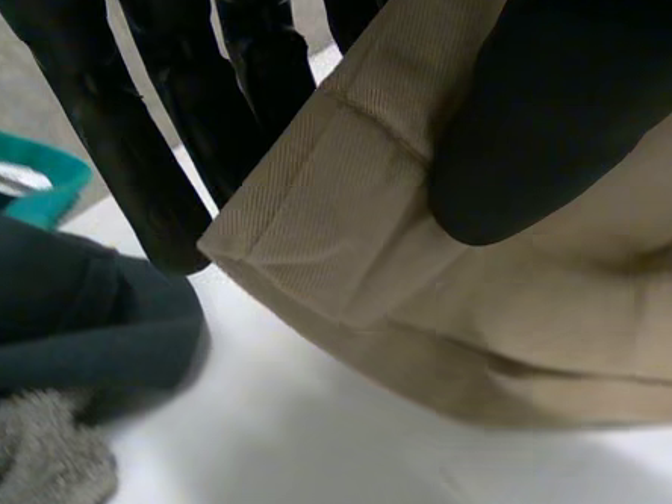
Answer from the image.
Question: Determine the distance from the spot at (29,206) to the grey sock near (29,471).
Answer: Looks like 10.8 cm.

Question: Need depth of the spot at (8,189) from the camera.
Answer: About 27.3 cm from the camera.

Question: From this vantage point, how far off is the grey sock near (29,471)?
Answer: Around 19.3 cm.

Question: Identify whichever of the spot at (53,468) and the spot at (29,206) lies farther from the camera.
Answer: The spot at (29,206).

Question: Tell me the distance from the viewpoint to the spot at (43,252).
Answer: 21.6 cm.

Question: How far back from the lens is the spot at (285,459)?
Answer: It's roughly 18.3 cm from the lens.

